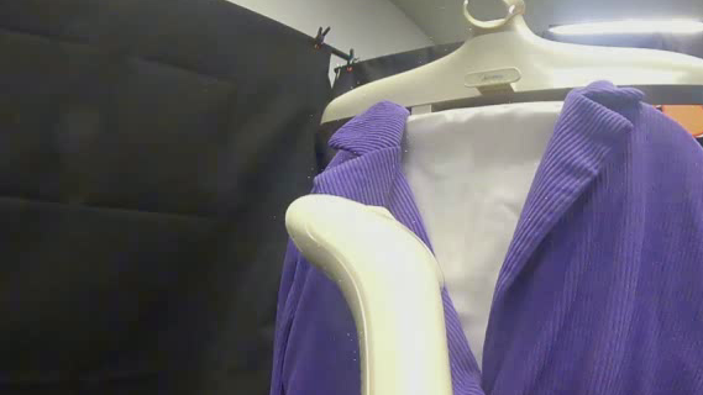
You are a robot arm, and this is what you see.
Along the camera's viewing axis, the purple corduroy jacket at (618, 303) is 17.4 cm out.
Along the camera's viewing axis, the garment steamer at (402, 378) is 10.9 cm out.
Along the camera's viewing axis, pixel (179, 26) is 88.7 cm out.
